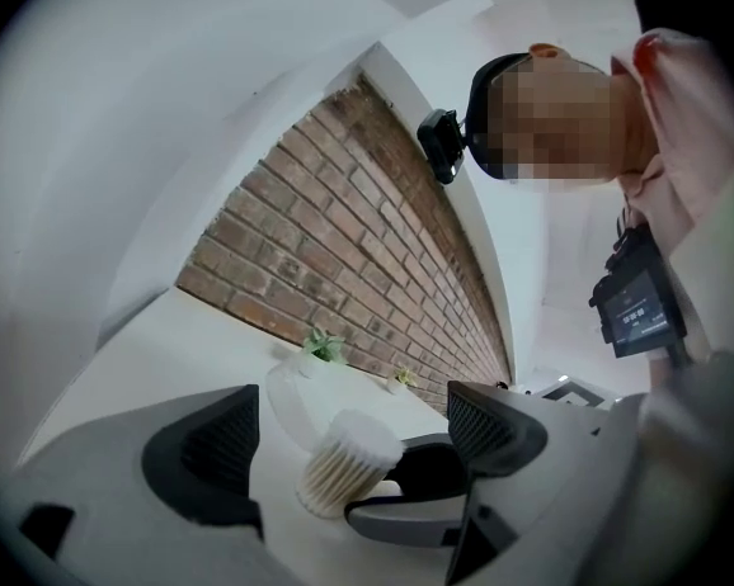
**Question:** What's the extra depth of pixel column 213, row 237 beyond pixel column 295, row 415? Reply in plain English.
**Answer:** Pixel column 213, row 237 is more remote from the camera than pixel column 295, row 415 by 0.092 meters.

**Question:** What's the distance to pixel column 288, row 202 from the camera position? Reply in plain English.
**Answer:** Looking through the camera, pixel column 288, row 202 is about 0.360 meters away.

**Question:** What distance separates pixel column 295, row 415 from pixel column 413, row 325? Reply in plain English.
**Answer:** Pixel column 295, row 415 and pixel column 413, row 325 sit about 0.572 meters from each other.

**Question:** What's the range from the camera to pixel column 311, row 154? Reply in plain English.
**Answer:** Measured from the camera, pixel column 311, row 154 is 0.361 meters away.

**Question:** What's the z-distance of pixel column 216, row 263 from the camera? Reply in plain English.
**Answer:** Pixel column 216, row 263 sits 0.300 meters from the camera.

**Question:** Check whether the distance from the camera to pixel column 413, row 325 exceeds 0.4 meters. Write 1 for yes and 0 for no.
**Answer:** 1

